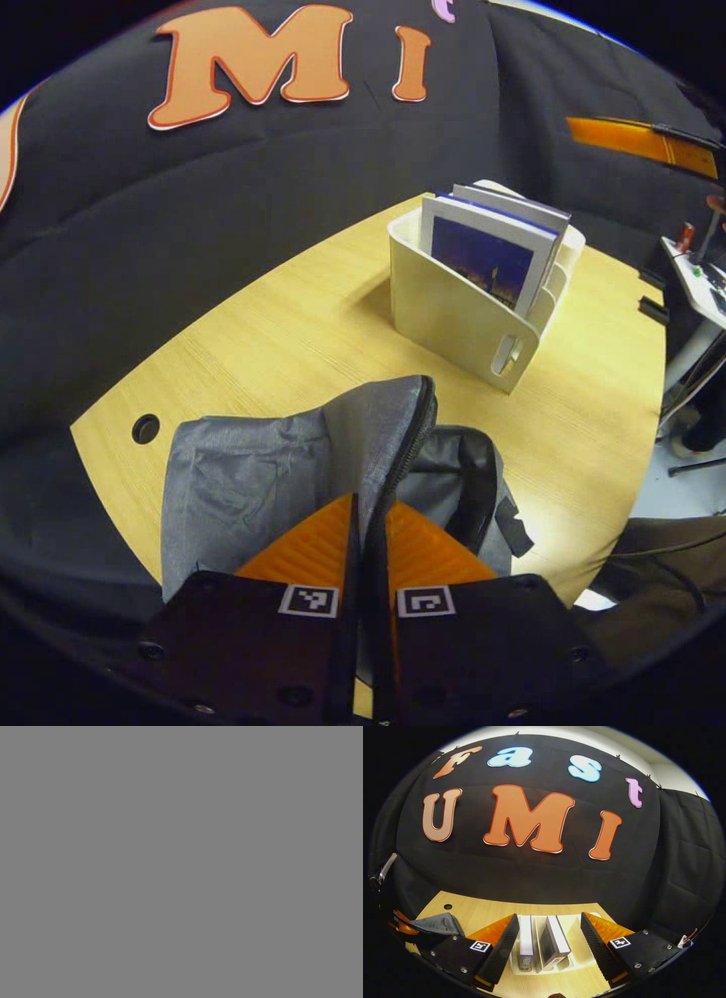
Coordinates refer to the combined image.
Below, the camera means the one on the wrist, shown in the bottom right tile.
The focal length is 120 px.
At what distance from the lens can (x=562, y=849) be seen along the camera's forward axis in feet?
1.800

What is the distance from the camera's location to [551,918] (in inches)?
12.09

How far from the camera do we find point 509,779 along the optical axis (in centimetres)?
38.4

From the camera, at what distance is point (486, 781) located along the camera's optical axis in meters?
0.370

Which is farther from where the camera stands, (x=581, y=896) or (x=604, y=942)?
(x=581, y=896)

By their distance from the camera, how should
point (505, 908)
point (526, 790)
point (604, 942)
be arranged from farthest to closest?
point (505, 908), point (526, 790), point (604, 942)

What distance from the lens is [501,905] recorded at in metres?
0.634

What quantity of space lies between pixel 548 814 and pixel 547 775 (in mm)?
213

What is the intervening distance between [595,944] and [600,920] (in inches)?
1.60

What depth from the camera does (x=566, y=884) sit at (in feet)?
2.103

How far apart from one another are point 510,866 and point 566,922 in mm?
373

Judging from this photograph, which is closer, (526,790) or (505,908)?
(526,790)

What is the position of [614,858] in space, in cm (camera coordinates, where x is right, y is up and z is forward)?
(40.2, 2.4, 61.4)

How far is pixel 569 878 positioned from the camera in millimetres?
627

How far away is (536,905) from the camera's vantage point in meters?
0.683

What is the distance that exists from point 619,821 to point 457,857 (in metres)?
0.878

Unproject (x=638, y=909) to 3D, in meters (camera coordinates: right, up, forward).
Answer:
(0.944, -0.536, 0.842)
